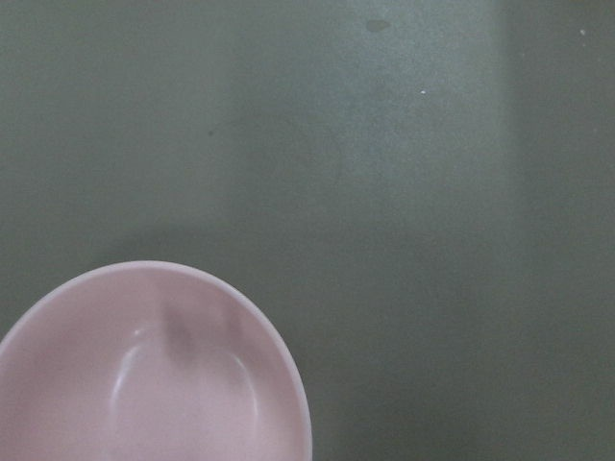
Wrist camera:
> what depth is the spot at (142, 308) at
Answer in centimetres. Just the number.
20.4
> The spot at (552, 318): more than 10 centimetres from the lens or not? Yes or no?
Yes.
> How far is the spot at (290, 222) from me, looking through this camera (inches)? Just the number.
9.1
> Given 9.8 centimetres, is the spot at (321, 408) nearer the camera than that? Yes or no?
No.
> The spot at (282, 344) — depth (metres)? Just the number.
0.178
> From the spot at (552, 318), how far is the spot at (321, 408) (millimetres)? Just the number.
117
